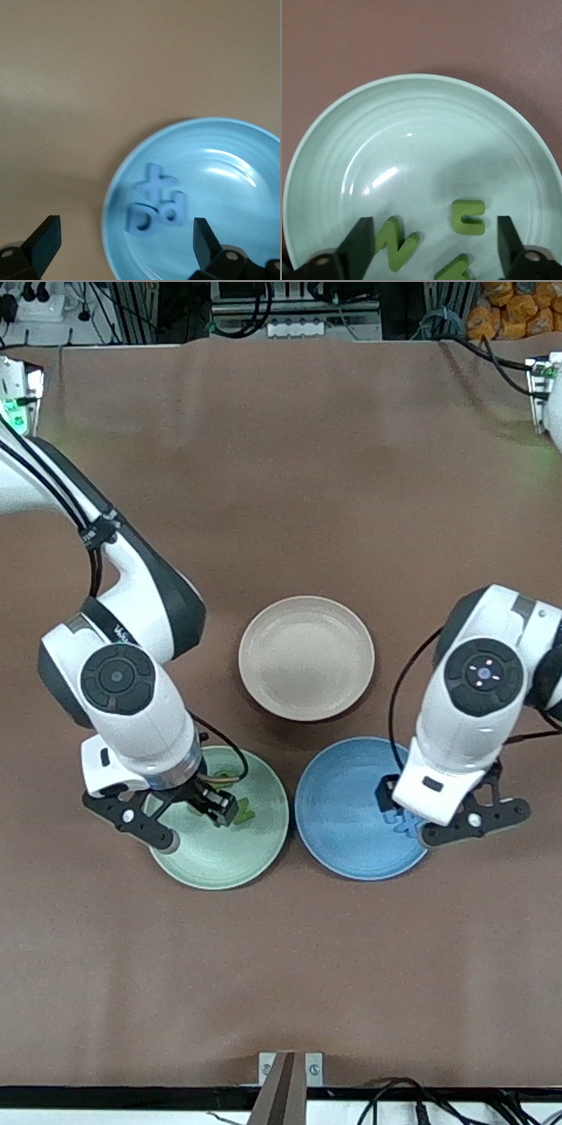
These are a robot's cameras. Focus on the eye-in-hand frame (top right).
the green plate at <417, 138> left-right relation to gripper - left
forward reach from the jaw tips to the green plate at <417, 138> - 4.6 cm
